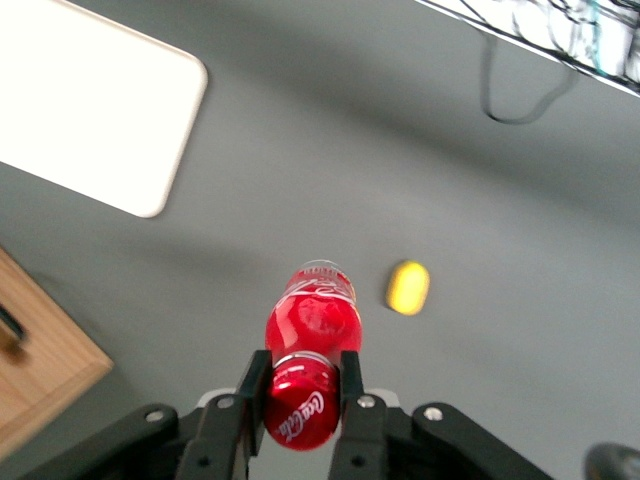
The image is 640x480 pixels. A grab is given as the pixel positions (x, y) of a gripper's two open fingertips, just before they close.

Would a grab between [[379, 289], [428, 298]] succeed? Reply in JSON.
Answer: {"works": true}

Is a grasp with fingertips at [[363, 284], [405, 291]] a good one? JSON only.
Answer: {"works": false, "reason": "finger_hits_object"}

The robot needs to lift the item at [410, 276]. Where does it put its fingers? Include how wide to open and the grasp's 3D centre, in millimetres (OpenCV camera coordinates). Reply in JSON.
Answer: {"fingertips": [[385, 280], [426, 291]], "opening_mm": 71, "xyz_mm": [133, 74, 629]}

